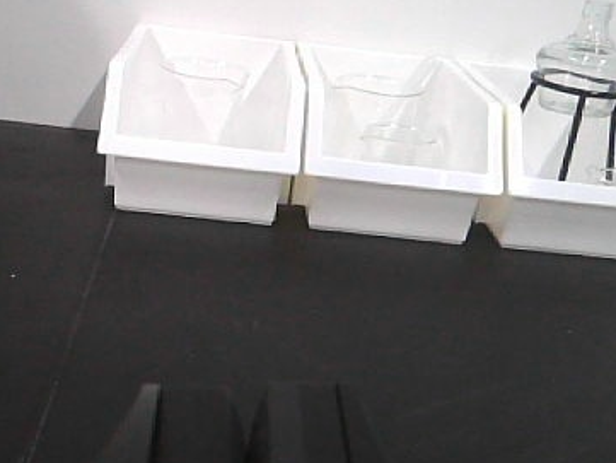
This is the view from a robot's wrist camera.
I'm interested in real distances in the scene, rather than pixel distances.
Euclidean distance pixel column 563, row 122 to pixel column 429, row 2	0.19 m.
pixel column 200, row 245 depth from viewpoint	0.62 m.
closer: pixel column 308, row 392 or pixel column 524, row 436	Pixel column 308, row 392.
pixel column 28, row 282/pixel column 429, row 2 farther from lens	Pixel column 429, row 2.
pixel column 563, row 122 camera depth	0.73 m.
